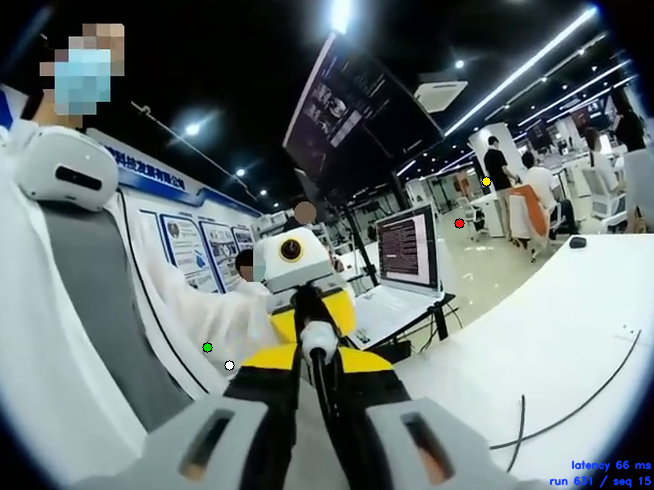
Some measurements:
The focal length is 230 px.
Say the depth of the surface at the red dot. approx. 444 cm
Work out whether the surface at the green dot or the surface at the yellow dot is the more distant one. the surface at the yellow dot
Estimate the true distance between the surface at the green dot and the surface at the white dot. approx. 5 cm
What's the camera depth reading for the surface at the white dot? approx. 32 cm
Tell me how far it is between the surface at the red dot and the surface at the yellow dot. approx. 141 cm
